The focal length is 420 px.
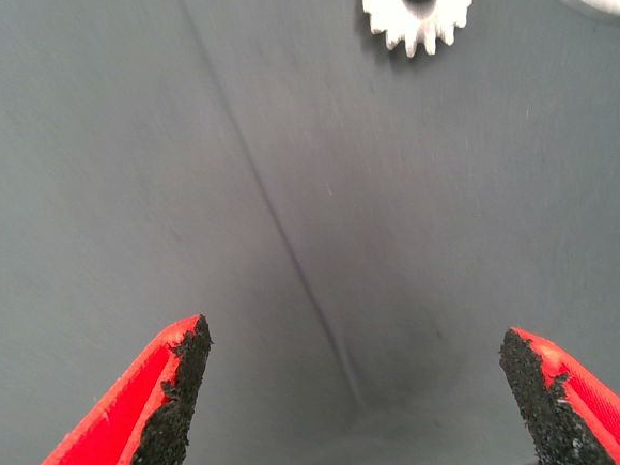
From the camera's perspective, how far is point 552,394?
0.075 metres

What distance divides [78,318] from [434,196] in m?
0.168

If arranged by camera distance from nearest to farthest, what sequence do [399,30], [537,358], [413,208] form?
[537,358] → [399,30] → [413,208]

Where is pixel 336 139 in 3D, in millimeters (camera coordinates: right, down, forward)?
(11, -40, 180)

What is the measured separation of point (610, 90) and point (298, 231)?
0.502ft

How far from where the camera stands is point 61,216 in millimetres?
179

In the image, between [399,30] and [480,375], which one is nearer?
[399,30]

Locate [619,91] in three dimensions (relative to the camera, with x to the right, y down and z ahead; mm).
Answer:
(138, -63, 182)

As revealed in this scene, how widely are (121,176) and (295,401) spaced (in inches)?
5.06

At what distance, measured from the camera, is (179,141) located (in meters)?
0.177

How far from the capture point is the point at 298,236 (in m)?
0.185

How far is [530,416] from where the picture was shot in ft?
0.270

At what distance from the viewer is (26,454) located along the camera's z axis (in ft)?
0.634

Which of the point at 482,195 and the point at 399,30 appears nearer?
the point at 399,30

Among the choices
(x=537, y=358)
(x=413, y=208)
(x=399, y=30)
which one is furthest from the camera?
(x=413, y=208)

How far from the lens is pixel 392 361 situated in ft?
0.641

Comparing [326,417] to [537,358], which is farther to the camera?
[326,417]

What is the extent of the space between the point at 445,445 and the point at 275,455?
0.084 meters

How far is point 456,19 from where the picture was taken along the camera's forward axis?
0.549 ft

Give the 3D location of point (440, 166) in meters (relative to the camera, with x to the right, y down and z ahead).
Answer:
(0.058, -0.029, 0.183)

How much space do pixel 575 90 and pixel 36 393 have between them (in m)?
0.280

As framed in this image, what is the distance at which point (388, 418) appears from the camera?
0.199m

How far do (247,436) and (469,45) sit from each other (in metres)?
0.205
